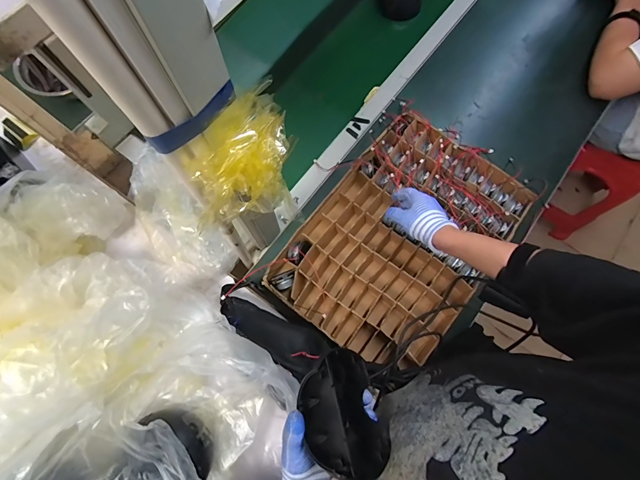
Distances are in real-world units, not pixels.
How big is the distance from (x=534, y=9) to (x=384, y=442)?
1.171m

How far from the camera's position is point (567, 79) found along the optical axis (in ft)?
2.733

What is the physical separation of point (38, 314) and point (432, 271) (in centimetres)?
64.8

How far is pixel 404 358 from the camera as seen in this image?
0.549 meters

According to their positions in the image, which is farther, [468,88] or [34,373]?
[468,88]

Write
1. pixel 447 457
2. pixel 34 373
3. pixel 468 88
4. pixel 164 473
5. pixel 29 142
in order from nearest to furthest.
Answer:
pixel 447 457 < pixel 34 373 < pixel 164 473 < pixel 29 142 < pixel 468 88

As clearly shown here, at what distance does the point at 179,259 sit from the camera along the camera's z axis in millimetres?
613

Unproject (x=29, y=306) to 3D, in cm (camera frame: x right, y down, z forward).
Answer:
(-40.5, 9.3, 46.4)

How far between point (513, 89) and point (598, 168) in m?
0.660

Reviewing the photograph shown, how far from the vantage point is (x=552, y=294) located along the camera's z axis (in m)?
0.409

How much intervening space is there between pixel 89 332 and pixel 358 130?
0.612m

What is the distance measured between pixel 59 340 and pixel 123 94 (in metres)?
0.320

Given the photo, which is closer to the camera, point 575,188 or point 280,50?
point 280,50

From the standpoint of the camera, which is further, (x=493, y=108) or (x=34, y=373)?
(x=493, y=108)

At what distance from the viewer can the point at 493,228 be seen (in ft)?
2.081

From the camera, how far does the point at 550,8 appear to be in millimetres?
901

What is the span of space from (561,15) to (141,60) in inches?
43.93

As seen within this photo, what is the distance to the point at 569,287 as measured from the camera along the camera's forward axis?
0.394 meters

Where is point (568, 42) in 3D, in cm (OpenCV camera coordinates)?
(62.6, -49.8, 84.1)

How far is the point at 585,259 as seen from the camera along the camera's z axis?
0.400m

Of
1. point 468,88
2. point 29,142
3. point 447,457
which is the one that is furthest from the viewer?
point 468,88

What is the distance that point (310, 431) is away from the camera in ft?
1.207

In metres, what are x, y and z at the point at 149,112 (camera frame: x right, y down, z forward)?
(-0.115, -0.086, 0.223)
